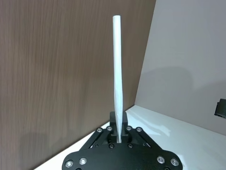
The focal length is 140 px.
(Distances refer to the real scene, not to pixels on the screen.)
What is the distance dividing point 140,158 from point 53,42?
23.5 centimetres

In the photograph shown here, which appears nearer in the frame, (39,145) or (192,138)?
(39,145)

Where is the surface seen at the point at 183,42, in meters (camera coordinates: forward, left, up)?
(0.592, -0.298, 0.172)

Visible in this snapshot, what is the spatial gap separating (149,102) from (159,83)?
0.383ft

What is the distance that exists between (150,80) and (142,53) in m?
0.141

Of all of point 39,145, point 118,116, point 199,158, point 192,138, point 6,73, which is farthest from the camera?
point 192,138

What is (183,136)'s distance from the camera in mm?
530

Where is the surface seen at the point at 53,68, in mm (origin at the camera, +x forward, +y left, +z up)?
(266, 115, 27)

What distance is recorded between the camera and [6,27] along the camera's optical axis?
0.598ft

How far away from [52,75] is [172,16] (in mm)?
558

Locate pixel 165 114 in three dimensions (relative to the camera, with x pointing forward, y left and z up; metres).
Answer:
(0.693, -0.261, -0.158)

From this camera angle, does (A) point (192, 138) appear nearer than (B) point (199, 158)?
No

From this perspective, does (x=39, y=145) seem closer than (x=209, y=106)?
Yes

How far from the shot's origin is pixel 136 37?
54.2 centimetres

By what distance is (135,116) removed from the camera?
63.6cm

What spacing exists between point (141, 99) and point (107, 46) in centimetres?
43.3

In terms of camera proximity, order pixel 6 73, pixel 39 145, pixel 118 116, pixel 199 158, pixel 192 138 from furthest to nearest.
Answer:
pixel 192 138 > pixel 199 158 > pixel 39 145 > pixel 6 73 > pixel 118 116

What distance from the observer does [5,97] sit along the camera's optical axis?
212 millimetres

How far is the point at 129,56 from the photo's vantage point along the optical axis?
533 mm

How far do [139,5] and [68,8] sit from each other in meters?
0.319

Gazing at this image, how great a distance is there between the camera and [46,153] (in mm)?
310

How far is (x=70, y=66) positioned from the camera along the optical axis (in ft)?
0.983

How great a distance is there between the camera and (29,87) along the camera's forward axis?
23.9 cm
